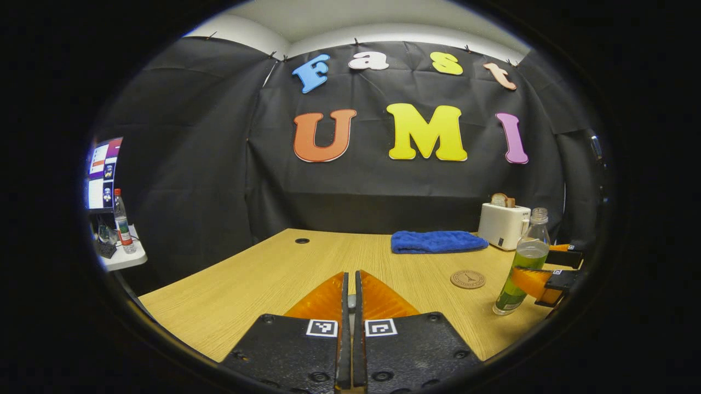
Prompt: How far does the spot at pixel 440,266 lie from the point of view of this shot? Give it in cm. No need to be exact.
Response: approximately 37 centimeters

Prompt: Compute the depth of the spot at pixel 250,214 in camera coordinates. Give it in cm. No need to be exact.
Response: approximately 78 centimeters

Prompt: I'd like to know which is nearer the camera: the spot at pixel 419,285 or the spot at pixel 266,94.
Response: the spot at pixel 419,285

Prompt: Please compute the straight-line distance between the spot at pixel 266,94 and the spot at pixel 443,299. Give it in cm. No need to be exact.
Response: approximately 123 centimeters

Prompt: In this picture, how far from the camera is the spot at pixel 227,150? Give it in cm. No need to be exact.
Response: approximately 66 centimeters

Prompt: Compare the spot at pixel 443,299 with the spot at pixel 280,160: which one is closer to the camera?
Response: the spot at pixel 443,299

